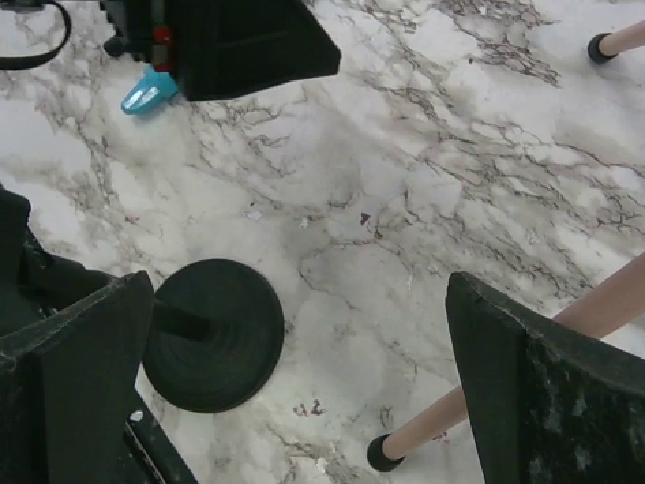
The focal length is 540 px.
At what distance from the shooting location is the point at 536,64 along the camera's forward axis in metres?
0.392

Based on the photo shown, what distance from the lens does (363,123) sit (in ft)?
1.364

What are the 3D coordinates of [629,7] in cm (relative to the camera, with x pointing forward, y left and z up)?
(38.6, -22.8, 17.4)

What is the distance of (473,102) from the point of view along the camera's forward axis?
39.6 centimetres

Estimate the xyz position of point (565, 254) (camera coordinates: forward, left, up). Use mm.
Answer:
(346, -157, -8)

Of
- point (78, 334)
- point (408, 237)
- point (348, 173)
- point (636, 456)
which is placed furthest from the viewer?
point (348, 173)

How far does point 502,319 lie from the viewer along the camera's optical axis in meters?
0.105

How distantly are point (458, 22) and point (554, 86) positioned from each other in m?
0.095

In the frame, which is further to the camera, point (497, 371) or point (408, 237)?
point (408, 237)

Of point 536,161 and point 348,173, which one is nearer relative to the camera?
point 536,161

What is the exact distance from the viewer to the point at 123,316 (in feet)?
0.424

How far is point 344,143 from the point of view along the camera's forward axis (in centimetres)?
41.5

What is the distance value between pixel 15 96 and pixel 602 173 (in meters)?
0.544

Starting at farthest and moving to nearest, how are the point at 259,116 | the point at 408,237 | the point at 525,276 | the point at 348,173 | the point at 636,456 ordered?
the point at 259,116
the point at 348,173
the point at 408,237
the point at 525,276
the point at 636,456

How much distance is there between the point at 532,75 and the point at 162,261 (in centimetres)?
31.7

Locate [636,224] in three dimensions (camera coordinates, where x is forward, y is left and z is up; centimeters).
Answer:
(34.0, -20.0, 1.1)

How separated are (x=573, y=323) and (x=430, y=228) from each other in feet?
0.694

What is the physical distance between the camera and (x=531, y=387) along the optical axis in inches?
3.58

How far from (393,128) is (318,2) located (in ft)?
0.498

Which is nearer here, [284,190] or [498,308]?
[498,308]

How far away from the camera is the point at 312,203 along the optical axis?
40.6 centimetres

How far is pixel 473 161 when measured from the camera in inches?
15.04

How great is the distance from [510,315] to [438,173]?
0.291 metres
